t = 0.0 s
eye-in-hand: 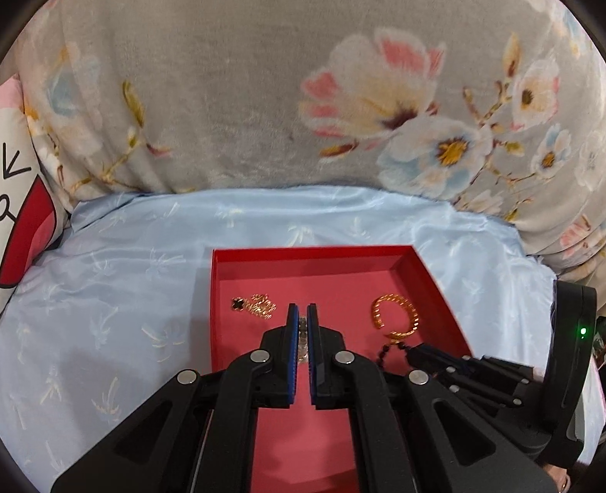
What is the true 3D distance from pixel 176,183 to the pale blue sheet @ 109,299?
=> 20 cm.
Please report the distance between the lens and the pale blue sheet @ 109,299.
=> 19 cm.
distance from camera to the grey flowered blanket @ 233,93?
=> 23 cm.
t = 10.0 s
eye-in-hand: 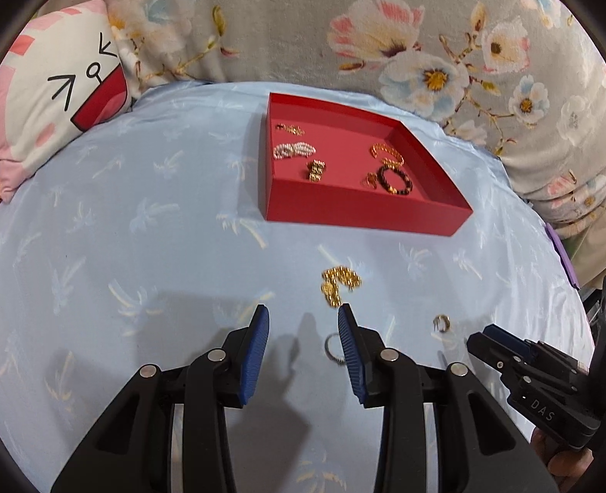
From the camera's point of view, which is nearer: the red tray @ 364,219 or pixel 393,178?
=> The red tray @ 364,219.
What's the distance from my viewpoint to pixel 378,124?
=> 38 cm.
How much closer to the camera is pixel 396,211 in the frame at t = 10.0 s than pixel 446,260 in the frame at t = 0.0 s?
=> 10 cm.
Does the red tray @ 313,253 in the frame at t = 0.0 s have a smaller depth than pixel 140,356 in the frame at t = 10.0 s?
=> No.
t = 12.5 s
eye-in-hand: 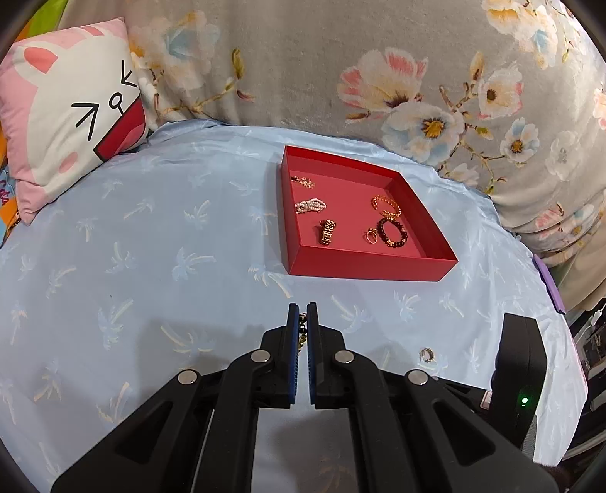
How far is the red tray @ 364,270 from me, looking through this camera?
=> 27 cm.
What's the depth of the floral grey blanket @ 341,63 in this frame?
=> 37 cm.
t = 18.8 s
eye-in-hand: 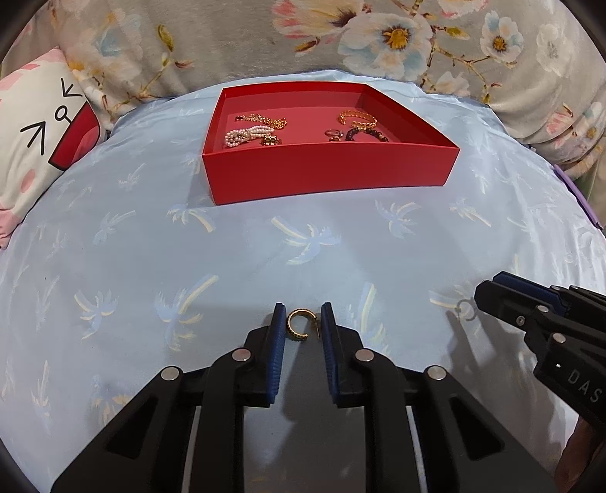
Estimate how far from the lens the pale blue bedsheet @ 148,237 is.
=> 16 cm.
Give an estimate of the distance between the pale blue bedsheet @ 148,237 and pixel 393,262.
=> 19 cm.
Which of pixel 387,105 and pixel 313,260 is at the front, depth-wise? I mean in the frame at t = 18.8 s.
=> Pixel 313,260.
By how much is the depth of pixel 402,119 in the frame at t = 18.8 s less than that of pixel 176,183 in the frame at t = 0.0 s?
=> 5 cm.
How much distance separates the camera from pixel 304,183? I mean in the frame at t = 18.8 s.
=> 19 cm.
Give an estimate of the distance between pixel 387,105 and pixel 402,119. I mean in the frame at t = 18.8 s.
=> 4 cm.
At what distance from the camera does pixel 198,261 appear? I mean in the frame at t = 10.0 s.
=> 17 cm.
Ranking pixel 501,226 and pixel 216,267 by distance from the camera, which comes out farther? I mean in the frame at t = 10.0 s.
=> Pixel 501,226.
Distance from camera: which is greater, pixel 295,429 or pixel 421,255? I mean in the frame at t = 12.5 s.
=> Pixel 421,255.
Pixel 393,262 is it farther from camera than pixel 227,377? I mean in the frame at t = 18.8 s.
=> Yes.
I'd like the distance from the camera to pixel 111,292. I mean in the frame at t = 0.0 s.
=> 20 cm.
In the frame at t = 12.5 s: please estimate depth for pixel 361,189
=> 44 cm.
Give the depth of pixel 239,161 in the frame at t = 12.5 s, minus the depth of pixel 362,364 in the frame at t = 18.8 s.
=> 32 cm.
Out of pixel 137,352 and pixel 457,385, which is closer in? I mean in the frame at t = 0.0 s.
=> Pixel 457,385.
